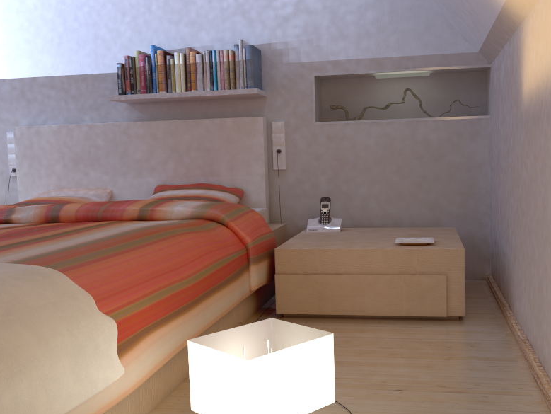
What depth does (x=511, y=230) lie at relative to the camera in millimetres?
2694

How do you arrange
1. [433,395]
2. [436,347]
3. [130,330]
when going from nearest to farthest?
[130,330], [433,395], [436,347]

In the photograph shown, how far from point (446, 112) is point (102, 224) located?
7.48 feet

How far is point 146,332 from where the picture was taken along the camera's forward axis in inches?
67.9

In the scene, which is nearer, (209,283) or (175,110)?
(209,283)

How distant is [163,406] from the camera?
6.32ft

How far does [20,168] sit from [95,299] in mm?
2865

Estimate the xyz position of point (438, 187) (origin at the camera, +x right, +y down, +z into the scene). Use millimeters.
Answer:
(951, -112, 3628)

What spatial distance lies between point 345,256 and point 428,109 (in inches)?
58.6

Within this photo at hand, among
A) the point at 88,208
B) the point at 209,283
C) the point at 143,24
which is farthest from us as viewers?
the point at 143,24

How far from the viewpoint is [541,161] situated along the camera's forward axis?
6.56 feet

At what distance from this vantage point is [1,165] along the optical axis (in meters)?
4.27

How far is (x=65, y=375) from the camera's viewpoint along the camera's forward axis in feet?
4.37

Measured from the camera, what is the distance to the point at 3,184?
4.28 metres

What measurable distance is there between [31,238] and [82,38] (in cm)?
223

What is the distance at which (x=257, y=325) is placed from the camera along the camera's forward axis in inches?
63.1

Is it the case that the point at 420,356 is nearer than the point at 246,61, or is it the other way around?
the point at 420,356

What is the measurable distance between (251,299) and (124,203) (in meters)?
0.74

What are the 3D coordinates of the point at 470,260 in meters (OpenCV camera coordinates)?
(1.14, 0.31, 3.62)

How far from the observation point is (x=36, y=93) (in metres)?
4.17

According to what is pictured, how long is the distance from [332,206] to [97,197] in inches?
57.1

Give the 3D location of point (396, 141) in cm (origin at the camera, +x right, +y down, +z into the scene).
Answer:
(71, -39, 366)

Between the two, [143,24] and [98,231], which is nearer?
[98,231]
